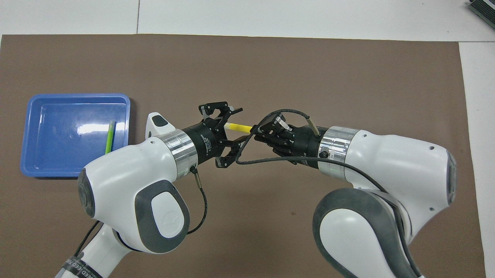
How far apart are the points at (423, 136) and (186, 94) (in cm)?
81.0
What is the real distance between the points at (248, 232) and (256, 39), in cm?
65.5
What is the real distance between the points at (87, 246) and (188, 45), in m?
0.705
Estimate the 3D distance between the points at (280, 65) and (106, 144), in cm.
64.2
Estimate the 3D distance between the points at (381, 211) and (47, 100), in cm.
102.7
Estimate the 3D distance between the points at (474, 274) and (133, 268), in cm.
105.6
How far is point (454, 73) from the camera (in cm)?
92.7
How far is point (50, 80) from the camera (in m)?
0.902
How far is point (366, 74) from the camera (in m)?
0.923
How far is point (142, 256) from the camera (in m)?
0.821
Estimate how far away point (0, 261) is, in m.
0.814
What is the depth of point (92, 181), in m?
0.362
